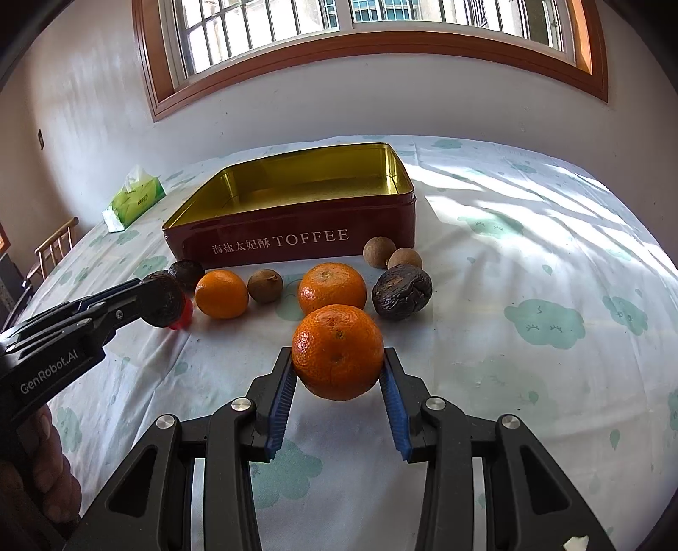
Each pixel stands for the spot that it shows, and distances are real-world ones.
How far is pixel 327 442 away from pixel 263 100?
0.82 meters

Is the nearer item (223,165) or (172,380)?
(172,380)

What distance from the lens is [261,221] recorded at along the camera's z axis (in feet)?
0.64

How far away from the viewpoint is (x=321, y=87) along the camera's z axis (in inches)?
21.45

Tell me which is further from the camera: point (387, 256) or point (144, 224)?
point (144, 224)

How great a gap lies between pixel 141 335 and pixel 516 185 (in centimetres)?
48.0

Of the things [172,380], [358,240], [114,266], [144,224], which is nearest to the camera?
[172,380]

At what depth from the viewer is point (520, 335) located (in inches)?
5.30

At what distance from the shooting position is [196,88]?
0.57 m

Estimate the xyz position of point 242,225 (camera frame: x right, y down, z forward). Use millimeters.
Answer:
(-77, -51, 196)

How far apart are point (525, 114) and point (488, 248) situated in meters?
0.59

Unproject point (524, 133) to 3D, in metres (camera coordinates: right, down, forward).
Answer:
(0.495, -0.411, 0.464)

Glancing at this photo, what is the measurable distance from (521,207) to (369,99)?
51.1 centimetres

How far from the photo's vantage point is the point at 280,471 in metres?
0.10

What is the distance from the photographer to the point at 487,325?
0.475 ft

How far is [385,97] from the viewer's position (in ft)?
1.73

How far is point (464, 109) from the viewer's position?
487mm
